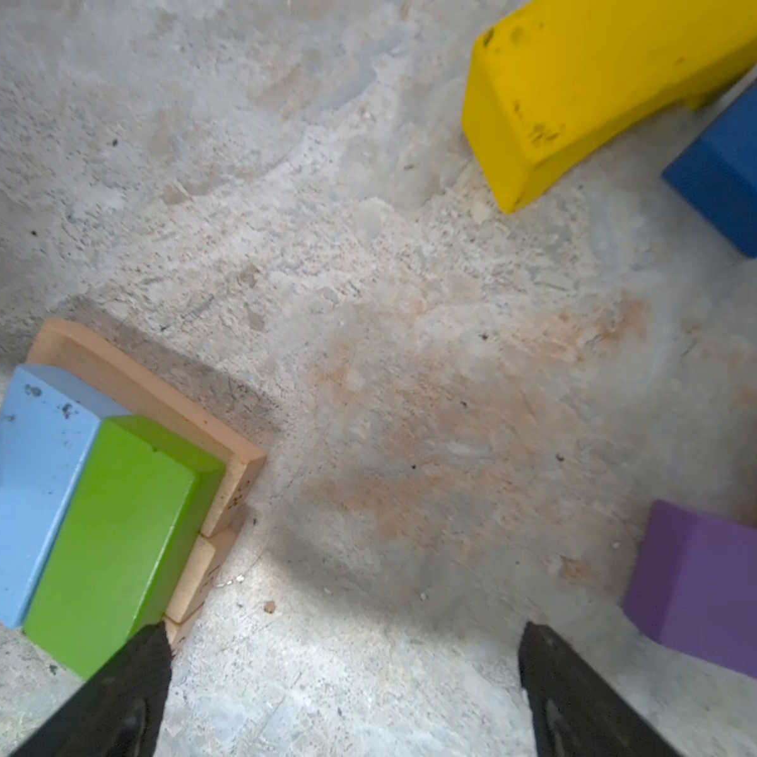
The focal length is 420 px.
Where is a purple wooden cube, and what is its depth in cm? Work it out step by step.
Position in the image: (723, 587)
Endpoints: (702, 658), (744, 526)
Size in the image = sqrt((744 - 702)^2 + (658 - 526)^2) = 139 px
True size: about 3.0 cm
Depth = focal length * true size / size in the image = 420 * 3.0 / 139 = 9.1 cm
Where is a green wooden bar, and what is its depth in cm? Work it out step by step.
Position in the image: (151, 479)
Endpoints: (61, 525), (179, 575)
Size in the image = sqrt((179 - 61)^2 + (575 - 525)^2) = 128 px
True size: about 3.2 cm
Depth = focal length * true size / size in the image = 420 * 3.2 / 128 = 10.5 cm
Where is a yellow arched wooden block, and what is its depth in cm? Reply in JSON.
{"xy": [576, 67], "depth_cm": 8.6}
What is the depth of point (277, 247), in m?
0.127
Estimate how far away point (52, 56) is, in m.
0.139
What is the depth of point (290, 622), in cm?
12.9
